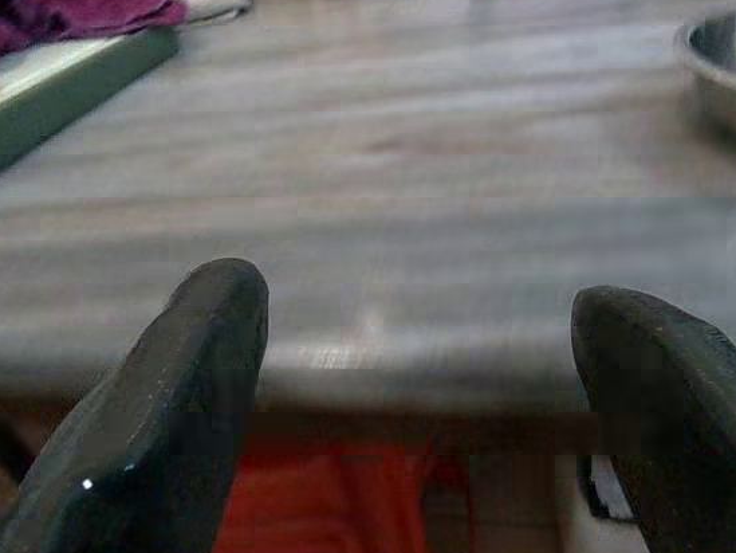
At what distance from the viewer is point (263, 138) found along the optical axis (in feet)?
0.81

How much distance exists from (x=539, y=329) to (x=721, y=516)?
7.7 cm

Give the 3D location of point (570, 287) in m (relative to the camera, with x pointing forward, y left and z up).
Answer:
(0.146, -0.055, -0.003)

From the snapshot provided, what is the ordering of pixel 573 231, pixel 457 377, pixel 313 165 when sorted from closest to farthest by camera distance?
pixel 457 377, pixel 573 231, pixel 313 165

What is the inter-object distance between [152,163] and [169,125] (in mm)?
44

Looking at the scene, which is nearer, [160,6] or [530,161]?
[530,161]

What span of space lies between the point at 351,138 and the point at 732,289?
0.514 feet

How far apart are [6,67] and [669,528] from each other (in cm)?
37.8

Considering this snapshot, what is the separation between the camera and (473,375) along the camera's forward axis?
13.3 cm

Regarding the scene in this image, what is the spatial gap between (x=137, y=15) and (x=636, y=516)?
403 millimetres

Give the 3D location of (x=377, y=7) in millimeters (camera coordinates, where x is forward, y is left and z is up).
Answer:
(454, -8, 229)

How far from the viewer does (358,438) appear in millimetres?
147

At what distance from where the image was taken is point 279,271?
166mm

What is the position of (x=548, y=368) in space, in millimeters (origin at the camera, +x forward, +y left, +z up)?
(130, -43, -22)

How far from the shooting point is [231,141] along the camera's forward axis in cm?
25.1

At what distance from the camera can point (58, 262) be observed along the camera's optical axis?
184 millimetres

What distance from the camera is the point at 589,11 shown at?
37.5cm

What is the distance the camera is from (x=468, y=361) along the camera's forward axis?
13.3 cm

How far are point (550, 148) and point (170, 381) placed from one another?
0.609ft

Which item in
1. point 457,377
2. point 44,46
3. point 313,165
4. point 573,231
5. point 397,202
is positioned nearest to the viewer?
point 457,377

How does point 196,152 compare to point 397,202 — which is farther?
point 196,152

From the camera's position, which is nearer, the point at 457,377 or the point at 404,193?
the point at 457,377

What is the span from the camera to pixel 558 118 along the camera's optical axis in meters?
0.23
